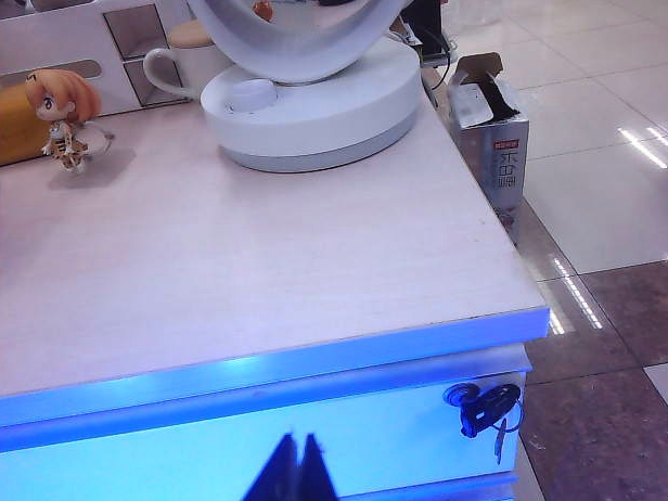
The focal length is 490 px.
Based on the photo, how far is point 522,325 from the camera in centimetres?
27.5

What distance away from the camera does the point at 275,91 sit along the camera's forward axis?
1.398 feet

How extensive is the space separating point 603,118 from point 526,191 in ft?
2.031

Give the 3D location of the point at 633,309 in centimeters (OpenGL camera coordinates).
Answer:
(70.7, -13.9, -115.7)

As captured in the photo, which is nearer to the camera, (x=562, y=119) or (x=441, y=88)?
(x=441, y=88)

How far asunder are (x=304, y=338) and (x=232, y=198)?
17.3 centimetres

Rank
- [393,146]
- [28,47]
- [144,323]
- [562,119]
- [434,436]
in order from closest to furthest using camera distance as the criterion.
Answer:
1. [144,323]
2. [434,436]
3. [393,146]
4. [28,47]
5. [562,119]

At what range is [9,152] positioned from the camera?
20.73 inches

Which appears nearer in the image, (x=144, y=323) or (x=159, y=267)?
(x=144, y=323)

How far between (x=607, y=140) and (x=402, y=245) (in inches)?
70.74

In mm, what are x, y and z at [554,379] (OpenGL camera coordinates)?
(472, -275, -1052)

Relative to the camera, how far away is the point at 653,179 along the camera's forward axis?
1562 mm

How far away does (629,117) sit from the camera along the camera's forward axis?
1898 mm

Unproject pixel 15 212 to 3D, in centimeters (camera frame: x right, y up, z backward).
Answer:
(-28.6, 3.5, -45.2)

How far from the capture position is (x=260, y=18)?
0.476 metres

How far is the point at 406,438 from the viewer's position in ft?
1.131

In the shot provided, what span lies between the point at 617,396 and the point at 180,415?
979 mm

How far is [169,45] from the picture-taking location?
21.08 inches

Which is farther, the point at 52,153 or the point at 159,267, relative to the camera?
the point at 52,153

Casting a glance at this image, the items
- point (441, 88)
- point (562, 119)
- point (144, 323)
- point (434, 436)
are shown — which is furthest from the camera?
point (562, 119)

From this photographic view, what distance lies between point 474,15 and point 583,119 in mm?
1543

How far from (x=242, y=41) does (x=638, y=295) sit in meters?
1.145

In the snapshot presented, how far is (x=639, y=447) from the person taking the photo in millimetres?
909
